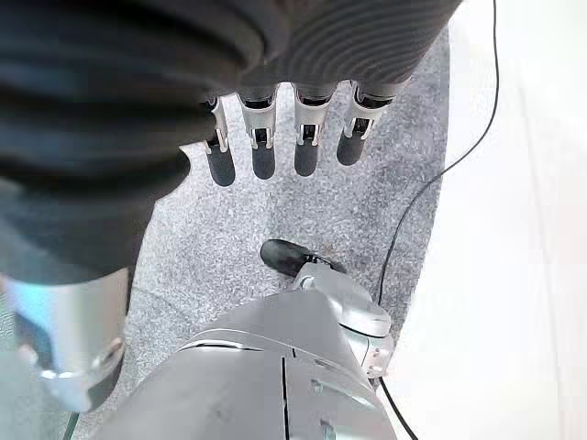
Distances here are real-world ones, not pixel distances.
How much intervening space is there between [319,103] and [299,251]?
484 millimetres

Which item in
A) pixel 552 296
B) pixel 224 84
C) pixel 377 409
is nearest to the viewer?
pixel 224 84

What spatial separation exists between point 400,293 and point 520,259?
281mm

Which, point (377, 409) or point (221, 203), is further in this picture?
point (221, 203)

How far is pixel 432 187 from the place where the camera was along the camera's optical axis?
26.75 inches

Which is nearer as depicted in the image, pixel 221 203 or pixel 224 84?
pixel 224 84

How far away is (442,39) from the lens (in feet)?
2.458

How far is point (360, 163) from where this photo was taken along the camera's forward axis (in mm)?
687

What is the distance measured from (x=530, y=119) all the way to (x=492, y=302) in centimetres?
45.5

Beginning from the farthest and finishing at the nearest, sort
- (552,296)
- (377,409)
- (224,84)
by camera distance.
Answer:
1. (552,296)
2. (377,409)
3. (224,84)

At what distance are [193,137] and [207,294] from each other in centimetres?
63.1

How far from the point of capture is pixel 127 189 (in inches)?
1.93

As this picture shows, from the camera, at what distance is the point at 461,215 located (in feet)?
2.205

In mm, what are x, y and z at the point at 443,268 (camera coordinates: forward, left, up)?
(656, -363, -72)

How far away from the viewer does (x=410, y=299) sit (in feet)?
2.129

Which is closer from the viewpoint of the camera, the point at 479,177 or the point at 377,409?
the point at 377,409

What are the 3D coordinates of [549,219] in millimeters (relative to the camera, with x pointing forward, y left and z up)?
(668, -614, 38)

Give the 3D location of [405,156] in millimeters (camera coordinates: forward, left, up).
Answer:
(689, -293, 188)

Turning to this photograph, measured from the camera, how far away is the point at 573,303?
63.9cm

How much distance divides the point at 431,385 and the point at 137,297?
26.77 inches

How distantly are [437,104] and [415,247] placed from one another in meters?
0.359

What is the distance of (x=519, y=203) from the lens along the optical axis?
0.674 metres

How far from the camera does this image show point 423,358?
64.2 centimetres
